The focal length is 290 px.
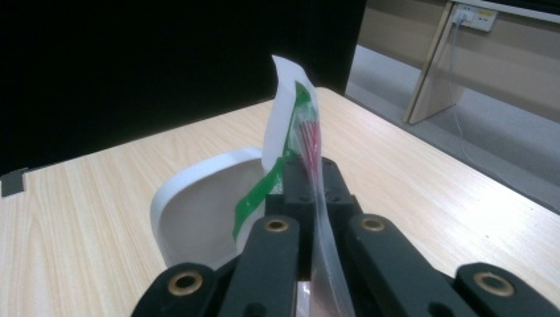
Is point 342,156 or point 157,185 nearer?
point 157,185

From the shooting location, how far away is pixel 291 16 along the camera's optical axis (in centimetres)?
80.0

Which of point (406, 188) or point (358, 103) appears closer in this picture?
point (406, 188)

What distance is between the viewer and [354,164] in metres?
0.424

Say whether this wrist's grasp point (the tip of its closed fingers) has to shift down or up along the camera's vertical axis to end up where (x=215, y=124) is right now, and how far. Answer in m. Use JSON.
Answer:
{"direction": "up", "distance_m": 0.063}

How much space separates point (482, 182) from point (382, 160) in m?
0.141

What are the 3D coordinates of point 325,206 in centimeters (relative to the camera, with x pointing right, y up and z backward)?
(1.3, -1.4, -8.2)

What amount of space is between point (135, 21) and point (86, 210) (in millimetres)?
411

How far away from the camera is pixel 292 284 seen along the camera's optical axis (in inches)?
2.10

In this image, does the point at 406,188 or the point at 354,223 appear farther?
the point at 406,188

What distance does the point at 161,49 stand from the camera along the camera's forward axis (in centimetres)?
62.6

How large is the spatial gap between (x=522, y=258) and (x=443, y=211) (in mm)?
87

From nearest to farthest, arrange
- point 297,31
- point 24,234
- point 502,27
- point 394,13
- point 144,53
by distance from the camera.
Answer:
1. point 24,234
2. point 144,53
3. point 297,31
4. point 502,27
5. point 394,13

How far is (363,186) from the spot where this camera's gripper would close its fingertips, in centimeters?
29.7

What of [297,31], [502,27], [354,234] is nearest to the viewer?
[354,234]

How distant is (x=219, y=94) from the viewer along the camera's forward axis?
2.540 feet

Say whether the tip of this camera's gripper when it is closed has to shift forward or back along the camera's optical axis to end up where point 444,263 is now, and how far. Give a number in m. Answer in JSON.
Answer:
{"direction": "forward", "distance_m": 0.191}

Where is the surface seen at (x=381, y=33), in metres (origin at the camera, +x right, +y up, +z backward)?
(0.602, 0.740, -1.694)

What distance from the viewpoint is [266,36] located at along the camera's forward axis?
2.562 ft

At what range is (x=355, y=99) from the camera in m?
2.038

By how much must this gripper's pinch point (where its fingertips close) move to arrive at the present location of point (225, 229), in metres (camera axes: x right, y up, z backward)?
(-0.040, -0.034, -0.052)

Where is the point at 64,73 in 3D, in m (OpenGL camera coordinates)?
(-0.409, 0.161, -0.540)

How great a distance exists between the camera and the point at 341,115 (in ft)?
1.746

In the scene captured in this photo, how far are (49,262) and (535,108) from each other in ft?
5.619

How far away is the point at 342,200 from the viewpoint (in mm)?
84

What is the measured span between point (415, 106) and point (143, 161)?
65.04 inches

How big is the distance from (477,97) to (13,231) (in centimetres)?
254.8
